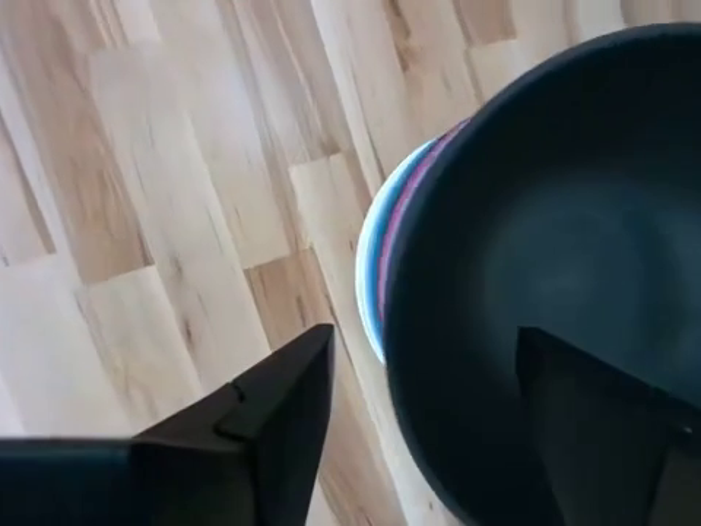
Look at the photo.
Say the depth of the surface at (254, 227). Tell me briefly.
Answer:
The surface at (254, 227) sits about 0.286 metres away.
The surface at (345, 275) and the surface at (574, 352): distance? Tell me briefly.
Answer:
That's roughly 0.215 metres.
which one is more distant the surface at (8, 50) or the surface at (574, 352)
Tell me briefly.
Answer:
The surface at (8, 50) is the farther one.
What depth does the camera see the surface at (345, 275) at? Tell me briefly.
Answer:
Looks like 0.297 metres.
